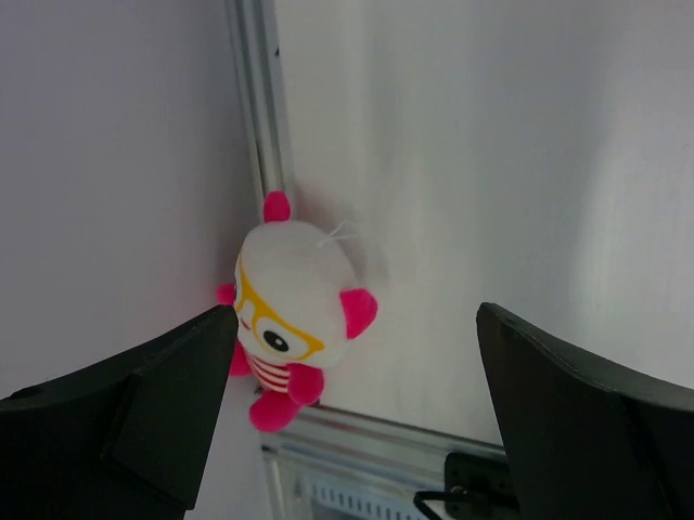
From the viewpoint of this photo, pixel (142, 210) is 31.7 centimeters away.
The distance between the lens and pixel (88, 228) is 28.2 centimeters.
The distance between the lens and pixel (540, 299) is 30.1 centimeters.
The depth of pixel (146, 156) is 31.7 centimeters.
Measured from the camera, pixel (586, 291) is 28.6 centimeters away.
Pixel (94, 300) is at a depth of 28.9 centimeters.
